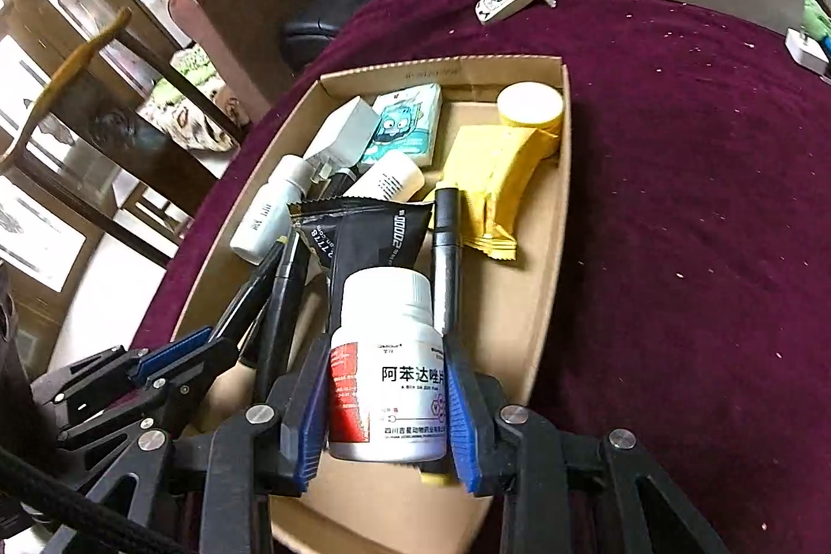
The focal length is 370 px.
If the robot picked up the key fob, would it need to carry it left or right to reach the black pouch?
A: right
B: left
B

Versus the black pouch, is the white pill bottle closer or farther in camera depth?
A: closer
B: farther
A

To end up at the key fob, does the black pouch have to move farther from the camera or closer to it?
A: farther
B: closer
A

